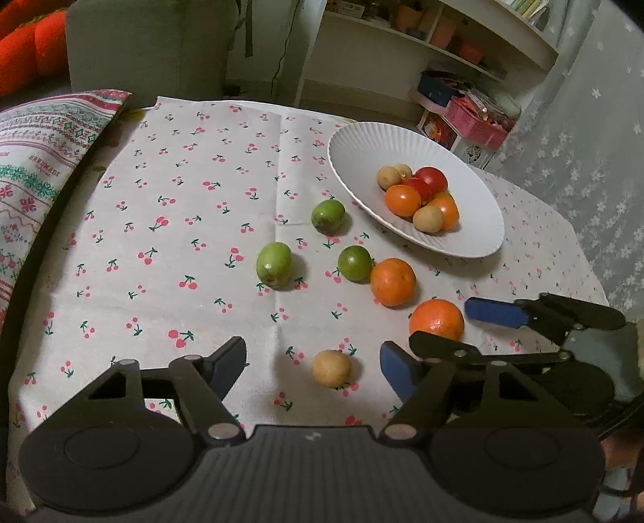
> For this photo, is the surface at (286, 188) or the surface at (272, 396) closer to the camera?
The surface at (272, 396).
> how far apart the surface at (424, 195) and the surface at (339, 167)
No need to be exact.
Roughly 9 centimetres.
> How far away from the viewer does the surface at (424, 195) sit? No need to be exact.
Roughly 28 centimetres.
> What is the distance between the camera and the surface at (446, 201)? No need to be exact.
Roughly 27 centimetres.
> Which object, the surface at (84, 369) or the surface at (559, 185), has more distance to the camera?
The surface at (559, 185).
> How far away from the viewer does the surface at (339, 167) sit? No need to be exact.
Roughly 27 centimetres.
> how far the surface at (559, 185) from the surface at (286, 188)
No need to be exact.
Roughly 98 centimetres.
